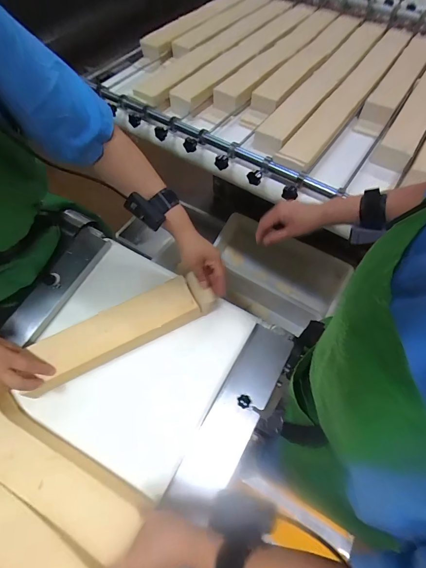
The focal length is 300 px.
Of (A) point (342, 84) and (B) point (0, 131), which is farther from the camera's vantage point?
(A) point (342, 84)

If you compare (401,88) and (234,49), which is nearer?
(401,88)

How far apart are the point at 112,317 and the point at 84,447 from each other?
9.70 inches

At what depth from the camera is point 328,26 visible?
120.0 cm

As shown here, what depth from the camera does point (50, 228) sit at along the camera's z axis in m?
0.645

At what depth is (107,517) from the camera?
1.466ft

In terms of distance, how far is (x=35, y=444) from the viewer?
500 millimetres

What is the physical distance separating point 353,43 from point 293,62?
0.252 meters

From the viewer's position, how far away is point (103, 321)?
22.25 inches

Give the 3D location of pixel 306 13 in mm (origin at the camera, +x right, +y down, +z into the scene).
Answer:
(400, -1164, 1308)

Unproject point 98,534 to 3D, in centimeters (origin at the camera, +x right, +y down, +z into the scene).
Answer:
(-16.6, 36.3, 44.1)

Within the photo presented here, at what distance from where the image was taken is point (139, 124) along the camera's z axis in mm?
892

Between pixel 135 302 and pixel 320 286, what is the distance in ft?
3.956

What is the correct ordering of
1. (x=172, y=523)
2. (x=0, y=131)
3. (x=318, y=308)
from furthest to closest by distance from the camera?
(x=318, y=308), (x=0, y=131), (x=172, y=523)

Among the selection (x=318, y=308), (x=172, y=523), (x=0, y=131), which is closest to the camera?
(x=172, y=523)

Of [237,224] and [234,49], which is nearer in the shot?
[234,49]

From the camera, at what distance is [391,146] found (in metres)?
0.786

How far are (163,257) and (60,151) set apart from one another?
0.771 meters

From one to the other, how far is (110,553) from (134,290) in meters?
0.439

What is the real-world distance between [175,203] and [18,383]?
405 millimetres

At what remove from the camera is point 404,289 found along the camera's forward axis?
23.7 cm

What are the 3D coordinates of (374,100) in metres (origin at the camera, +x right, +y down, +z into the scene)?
(0.477, -0.542, 0.900)

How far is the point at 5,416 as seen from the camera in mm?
514
